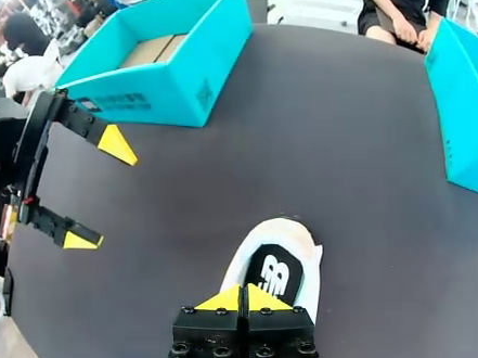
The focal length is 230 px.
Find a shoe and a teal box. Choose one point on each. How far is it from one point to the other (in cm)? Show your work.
Shoe: at (278, 257), depth ~ 22.5 cm
Teal box: at (175, 91), depth ~ 27.8 cm
Difference across the image ~ 24.5 cm
Depth difference = 27.8 - 22.5 = 5.3 cm
Total distance = sqrt(difference across the image**2 + depth difference**2) = sqrt(24.5**2 + 5.3**2) = 25.1 cm
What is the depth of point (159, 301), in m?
0.291
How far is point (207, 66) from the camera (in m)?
0.308
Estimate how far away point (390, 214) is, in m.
0.264
